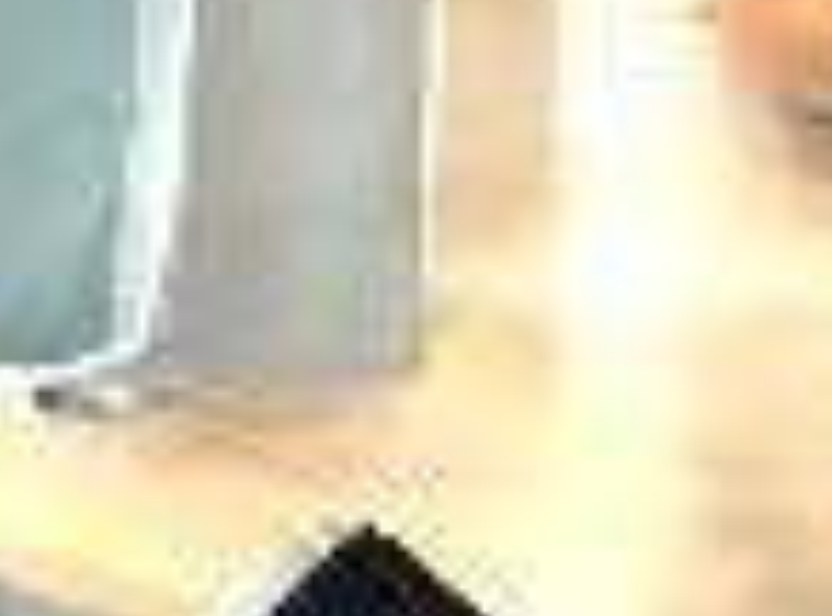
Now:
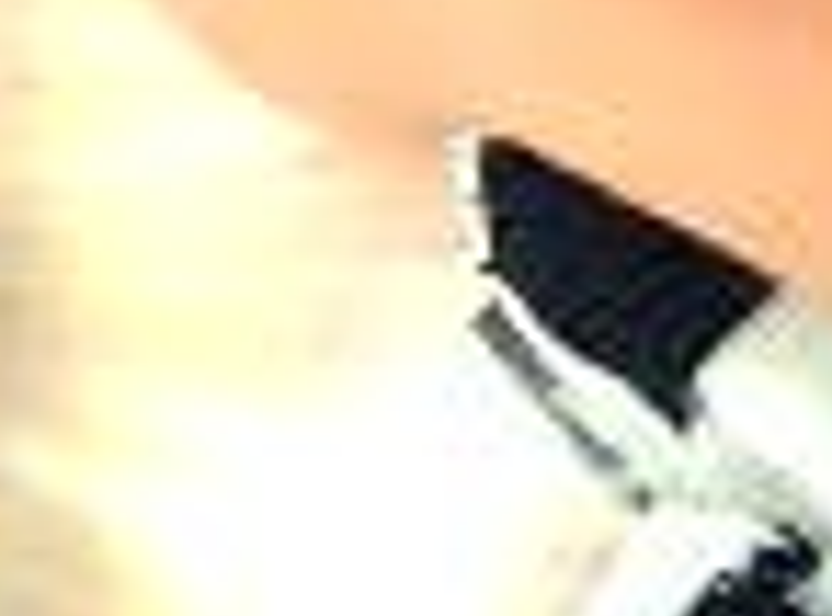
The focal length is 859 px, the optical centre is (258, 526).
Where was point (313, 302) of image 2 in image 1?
[690, 150]
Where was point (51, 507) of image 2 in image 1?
[524, 291]
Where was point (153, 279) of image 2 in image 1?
[614, 158]
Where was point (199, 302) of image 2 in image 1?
[637, 162]
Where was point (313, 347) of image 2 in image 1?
[690, 166]
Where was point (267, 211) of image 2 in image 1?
[672, 123]
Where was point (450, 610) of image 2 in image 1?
[752, 253]
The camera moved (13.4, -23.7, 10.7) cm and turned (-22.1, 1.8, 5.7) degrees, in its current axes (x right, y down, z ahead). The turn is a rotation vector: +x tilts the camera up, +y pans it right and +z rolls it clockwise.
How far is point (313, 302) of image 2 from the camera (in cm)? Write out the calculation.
In image 1: (690, 150)
Lens distortion: too large to triangulate
Depth ≈ 12.0 cm
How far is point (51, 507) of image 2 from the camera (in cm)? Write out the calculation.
In image 1: (524, 291)
Lens distortion: too large to triangulate
Depth ≈ 18.9 cm
